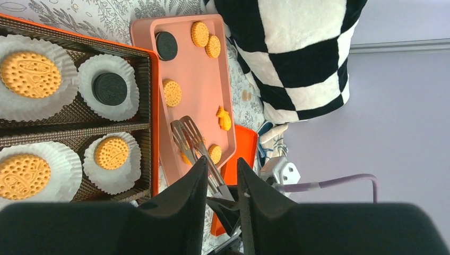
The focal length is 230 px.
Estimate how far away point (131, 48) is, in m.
0.295
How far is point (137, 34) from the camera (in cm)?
33.9
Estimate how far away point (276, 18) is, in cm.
45.1
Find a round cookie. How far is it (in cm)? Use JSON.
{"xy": [30, 74], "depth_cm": 23.3}
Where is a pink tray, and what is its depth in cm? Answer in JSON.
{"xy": [199, 71], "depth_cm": 47.9}
